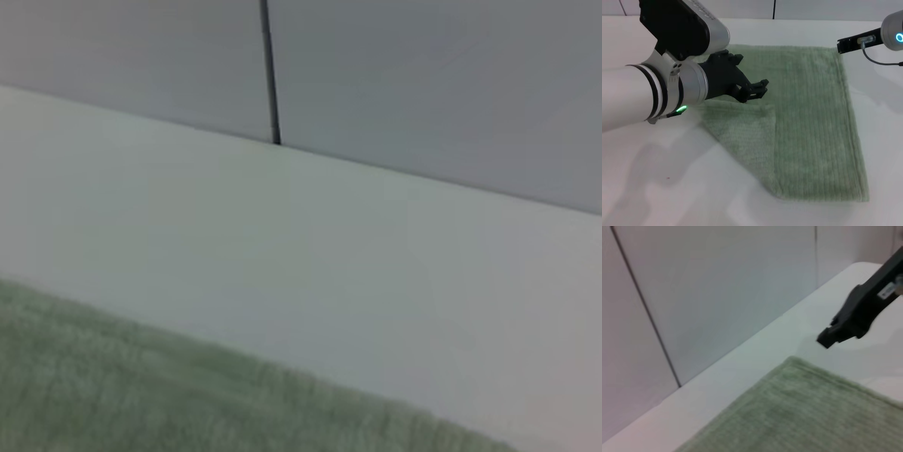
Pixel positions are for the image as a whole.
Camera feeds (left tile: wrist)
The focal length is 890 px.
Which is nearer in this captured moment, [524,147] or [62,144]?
[524,147]

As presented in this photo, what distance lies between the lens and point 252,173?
378mm

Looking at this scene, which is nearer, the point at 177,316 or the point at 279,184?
the point at 177,316

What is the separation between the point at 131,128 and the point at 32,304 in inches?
4.02

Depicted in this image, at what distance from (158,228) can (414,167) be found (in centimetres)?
10.8

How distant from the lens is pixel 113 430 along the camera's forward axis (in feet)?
0.980

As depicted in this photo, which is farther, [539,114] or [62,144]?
[62,144]

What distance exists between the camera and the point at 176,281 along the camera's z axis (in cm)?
34.2

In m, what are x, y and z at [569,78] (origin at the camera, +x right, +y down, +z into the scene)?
(0.091, -0.050, 0.311)

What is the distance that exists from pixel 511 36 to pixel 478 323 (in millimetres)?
101

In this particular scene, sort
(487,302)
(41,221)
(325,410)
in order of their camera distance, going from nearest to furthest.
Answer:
(325,410), (487,302), (41,221)

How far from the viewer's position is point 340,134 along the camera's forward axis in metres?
0.371

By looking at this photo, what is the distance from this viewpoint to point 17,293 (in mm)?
336

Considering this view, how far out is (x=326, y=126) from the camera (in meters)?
0.370

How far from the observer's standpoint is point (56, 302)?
332mm

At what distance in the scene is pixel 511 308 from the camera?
1.077 ft

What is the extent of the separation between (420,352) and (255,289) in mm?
65

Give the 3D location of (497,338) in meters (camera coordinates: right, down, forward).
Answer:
(0.068, 0.039, 0.321)

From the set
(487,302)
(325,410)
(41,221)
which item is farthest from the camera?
(41,221)

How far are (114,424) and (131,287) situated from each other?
5.9 cm

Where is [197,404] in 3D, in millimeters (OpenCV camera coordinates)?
(-35, 60, 303)

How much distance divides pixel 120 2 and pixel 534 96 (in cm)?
16.4

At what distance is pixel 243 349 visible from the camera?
32.2 centimetres
